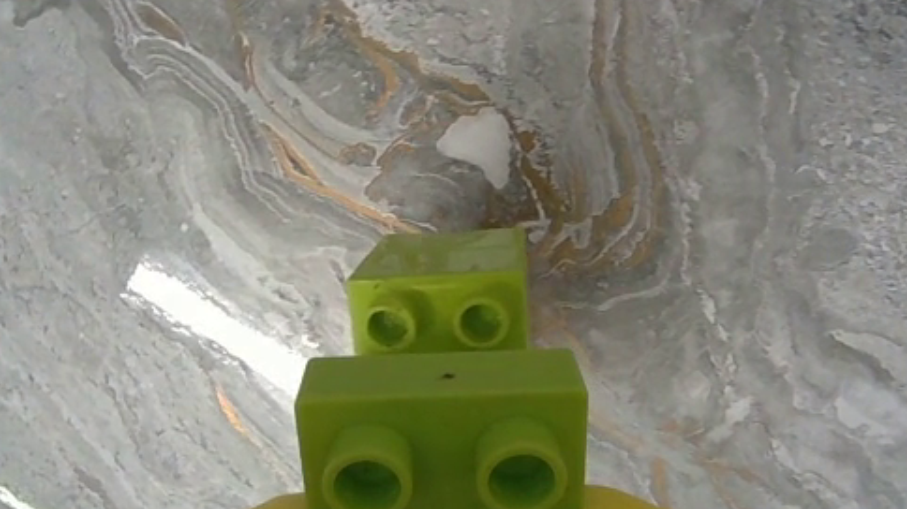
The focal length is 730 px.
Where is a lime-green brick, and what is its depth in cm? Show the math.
Location: (426, 292)
Opposite edges: (347, 295), (525, 288)
Size in the image = sqrt((525 - 347)**2 + (295 - 288)**2) = 178 px
Actual size ~ 3.1 cm
Depth = focal length * actual size / size in the image = 730 * 3.1 / 178 = 12.7 cm
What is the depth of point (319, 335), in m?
0.22
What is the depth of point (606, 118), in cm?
19.3
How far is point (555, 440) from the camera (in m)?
0.08
